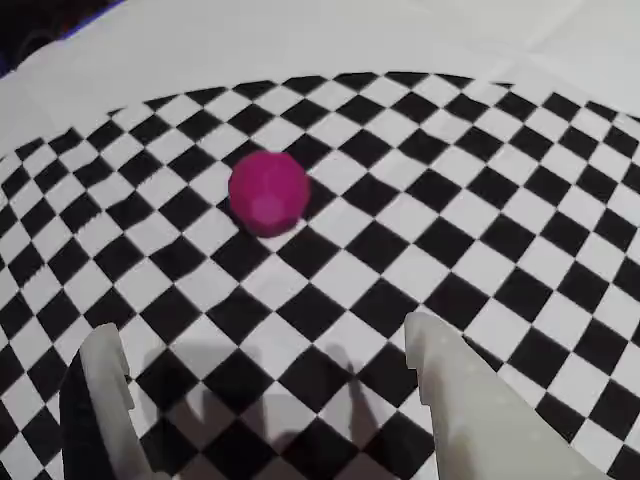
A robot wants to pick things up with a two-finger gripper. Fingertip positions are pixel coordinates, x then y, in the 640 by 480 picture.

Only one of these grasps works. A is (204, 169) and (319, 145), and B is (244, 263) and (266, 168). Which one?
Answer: B

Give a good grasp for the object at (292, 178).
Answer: [[209, 226], [335, 199]]

